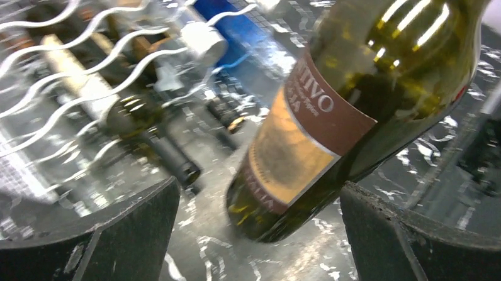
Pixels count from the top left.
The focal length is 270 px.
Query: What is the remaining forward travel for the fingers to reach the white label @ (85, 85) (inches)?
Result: Approx. 6.7 inches.
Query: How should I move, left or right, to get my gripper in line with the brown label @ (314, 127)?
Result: Right.
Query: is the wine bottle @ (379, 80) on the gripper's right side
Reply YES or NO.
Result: YES.
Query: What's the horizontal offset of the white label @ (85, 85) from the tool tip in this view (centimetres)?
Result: 19.6 centimetres left.
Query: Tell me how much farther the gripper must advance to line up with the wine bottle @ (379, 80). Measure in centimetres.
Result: Approx. 0.8 centimetres.
